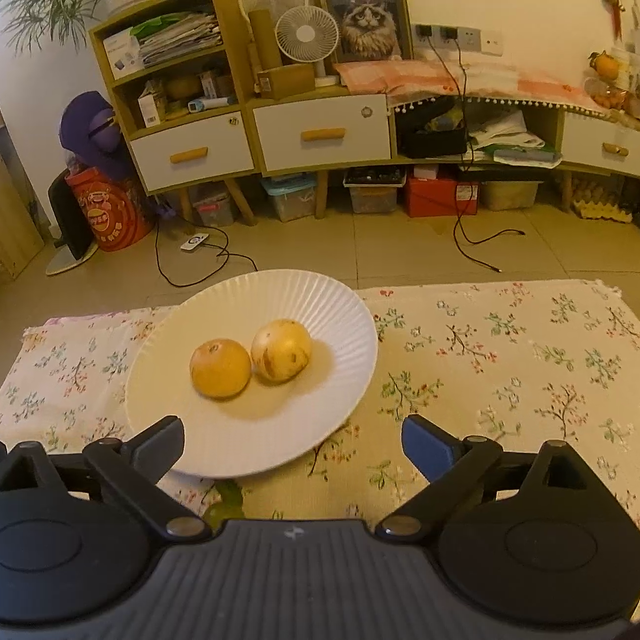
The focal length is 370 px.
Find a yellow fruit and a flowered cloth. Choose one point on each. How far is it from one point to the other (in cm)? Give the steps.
Yellow fruit: at (220, 368), depth: about 28.3 cm
Flowered cloth: at (521, 365), depth: about 27.0 cm
Offset across the image: about 25.3 cm
Depth offset = 28.3 - 27.0 = 1.3 cm
Distance = sqrt(offset across the image^2 + depth offset^2) = sqrt(25.3^2 + 1.3^2) = 25.3 cm
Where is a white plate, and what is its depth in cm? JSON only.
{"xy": [253, 432], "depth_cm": 25.8}
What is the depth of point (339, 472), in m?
0.24
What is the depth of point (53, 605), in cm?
3.2
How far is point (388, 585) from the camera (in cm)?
4.3
